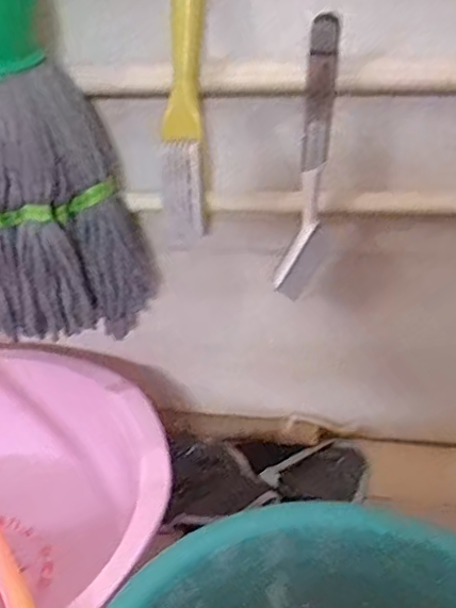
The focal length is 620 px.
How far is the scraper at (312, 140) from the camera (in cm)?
54.2
